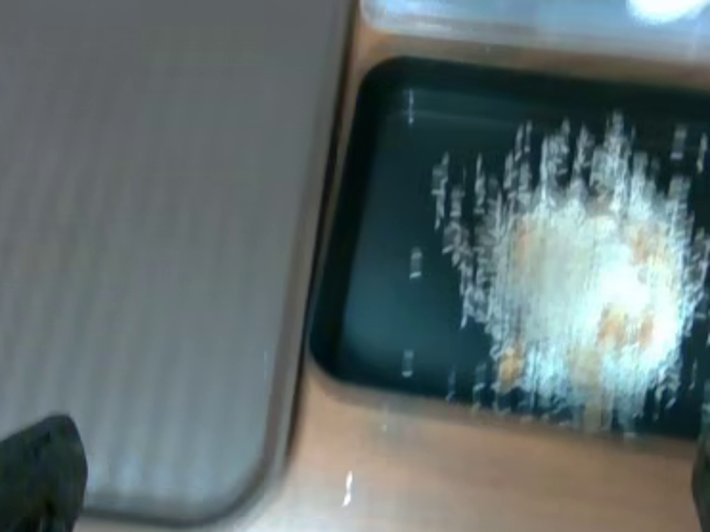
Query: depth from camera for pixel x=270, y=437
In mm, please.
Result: 317mm.
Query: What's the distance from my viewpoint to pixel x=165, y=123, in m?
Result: 0.376m.
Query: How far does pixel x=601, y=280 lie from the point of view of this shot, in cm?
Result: 31.4cm.
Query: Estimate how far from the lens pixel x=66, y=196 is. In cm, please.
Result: 36.8cm.
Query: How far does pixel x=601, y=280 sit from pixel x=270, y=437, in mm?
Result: 186mm.
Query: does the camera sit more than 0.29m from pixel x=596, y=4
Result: Yes.
